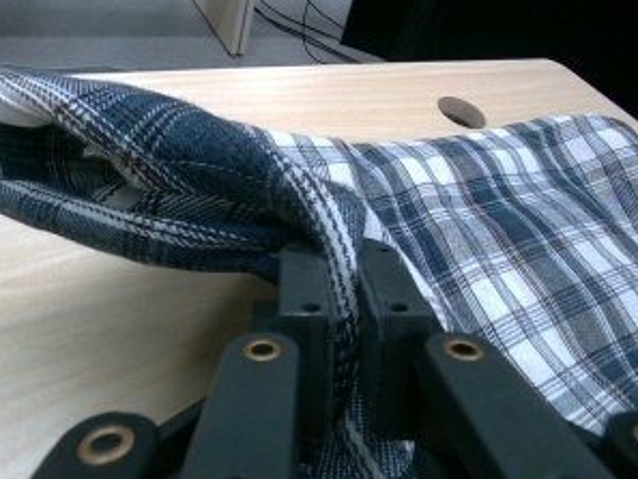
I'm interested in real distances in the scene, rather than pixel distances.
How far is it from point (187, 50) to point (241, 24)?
216 millimetres

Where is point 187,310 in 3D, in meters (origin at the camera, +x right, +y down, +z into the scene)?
(-0.065, 0.035, 0.227)

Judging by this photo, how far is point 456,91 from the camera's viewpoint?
47.1 centimetres

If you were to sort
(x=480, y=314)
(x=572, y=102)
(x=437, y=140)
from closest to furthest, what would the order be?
(x=480, y=314)
(x=437, y=140)
(x=572, y=102)

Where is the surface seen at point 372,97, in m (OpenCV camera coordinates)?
(0.047, -0.126, 0.417)

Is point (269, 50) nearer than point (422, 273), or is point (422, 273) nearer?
point (422, 273)

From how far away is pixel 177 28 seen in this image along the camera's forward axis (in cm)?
175.4

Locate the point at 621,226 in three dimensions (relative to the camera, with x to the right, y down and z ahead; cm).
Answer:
(22.9, -1.0, 36.1)

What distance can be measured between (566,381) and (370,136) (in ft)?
0.72

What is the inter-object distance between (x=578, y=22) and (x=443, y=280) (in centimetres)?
122.5

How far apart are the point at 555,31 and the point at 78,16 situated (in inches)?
60.72

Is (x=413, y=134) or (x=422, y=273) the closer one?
(x=422, y=273)

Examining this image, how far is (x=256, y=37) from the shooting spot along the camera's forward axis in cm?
185.8

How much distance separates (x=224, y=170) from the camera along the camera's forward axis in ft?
0.35

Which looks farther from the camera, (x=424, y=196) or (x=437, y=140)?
(x=437, y=140)

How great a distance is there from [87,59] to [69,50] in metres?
0.07

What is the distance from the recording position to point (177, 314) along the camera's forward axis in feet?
0.73

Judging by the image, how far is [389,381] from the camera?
79mm

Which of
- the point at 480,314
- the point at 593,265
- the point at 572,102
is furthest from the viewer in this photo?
the point at 572,102

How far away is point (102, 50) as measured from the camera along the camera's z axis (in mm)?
1528

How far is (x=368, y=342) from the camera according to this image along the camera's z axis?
84mm

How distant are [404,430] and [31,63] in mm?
1677

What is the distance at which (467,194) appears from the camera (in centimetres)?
32.7
